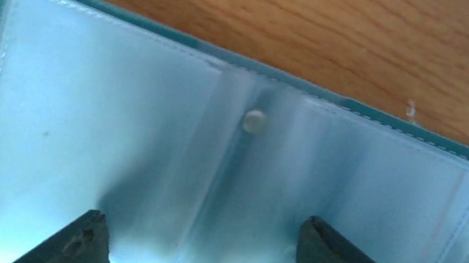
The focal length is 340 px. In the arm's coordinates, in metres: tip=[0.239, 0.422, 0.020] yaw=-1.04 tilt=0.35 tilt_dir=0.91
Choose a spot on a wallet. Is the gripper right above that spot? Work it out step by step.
Wallet: at (75, 105)
Going straight down, the gripper lands at: (208, 228)
Offset right in the image ≈ -0.033 m
Offset up in the image ≈ 0.035 m
Image right, in the arm's axes = (cos(yaw), sin(yaw)) = (cos(-1.04), sin(-1.04)) = (0.506, -0.862)
Image up, in the arm's axes = (-sin(yaw), cos(yaw)) = (0.862, 0.506)
Move = offset right × image right + offset up × image up = -0.033 × (0.506, -0.862) + 0.035 × (0.862, 0.506) = (0.013, 0.046) m
Target = tip + move = (0.239, 0.422) + (0.013, 0.046) = (0.252, 0.468) m
Length of the move = √(0.013² + 0.046²) = 0.048 m
Lined up (within 0.02 m)? 0.048 ≥ 0.02, so no
